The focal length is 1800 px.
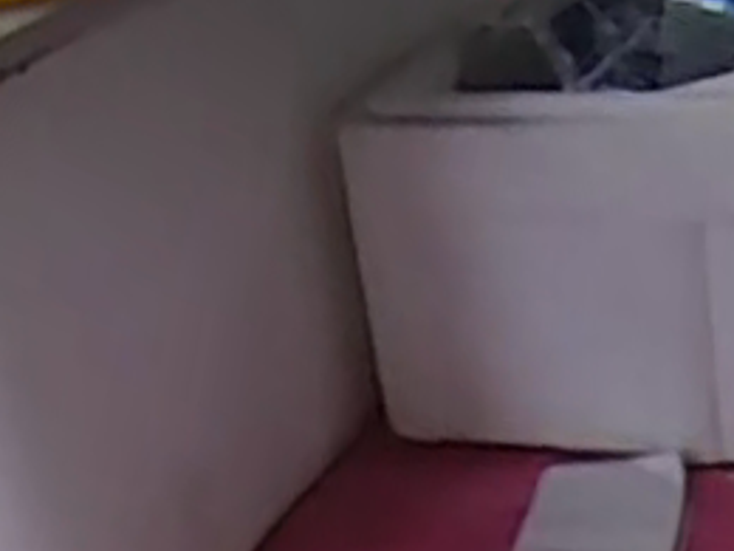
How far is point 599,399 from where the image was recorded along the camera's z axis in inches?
27.80

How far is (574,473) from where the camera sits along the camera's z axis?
0.720 metres

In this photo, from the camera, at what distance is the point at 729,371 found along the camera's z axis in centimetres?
67.9

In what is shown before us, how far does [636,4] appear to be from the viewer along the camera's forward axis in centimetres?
83.4

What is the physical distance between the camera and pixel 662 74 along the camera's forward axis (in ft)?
2.559

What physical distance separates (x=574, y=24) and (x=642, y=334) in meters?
0.171

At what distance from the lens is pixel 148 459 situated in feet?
2.156

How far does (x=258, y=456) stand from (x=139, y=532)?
0.248 feet

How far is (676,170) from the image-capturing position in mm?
657

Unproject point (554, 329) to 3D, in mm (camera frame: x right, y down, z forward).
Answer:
(73, 21, 696)

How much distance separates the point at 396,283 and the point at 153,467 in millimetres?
127

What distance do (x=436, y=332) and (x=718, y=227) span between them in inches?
4.99

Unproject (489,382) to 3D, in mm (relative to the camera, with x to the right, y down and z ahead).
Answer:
(50, 43, 725)

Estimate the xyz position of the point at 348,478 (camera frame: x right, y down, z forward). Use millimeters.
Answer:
(-7, 83, 742)

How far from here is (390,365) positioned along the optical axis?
746 mm

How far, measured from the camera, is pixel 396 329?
2.410 feet

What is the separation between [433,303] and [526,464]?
0.080 meters
